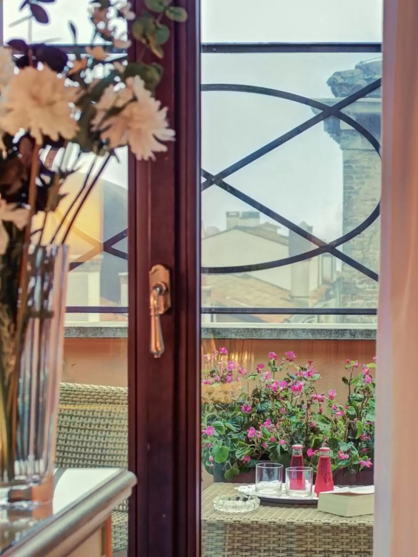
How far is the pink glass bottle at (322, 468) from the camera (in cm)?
212.3
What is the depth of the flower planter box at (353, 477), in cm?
211.1
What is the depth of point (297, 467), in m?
2.13
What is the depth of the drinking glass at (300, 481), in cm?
213.3
